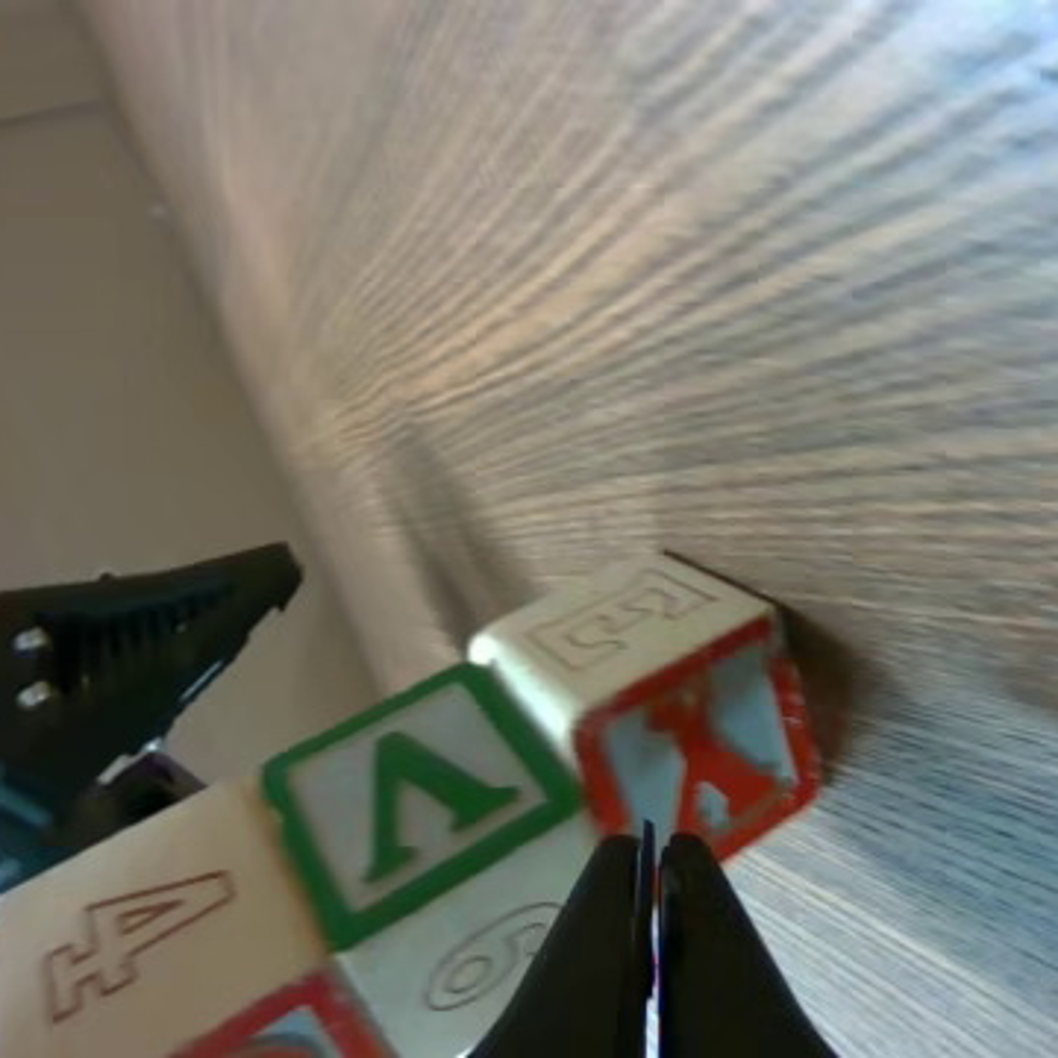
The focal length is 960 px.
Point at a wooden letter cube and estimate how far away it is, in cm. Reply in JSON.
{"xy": [642, 662], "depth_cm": 10.9}
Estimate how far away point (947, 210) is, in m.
0.068
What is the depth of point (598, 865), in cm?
8.2
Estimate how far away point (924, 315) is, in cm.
7.4
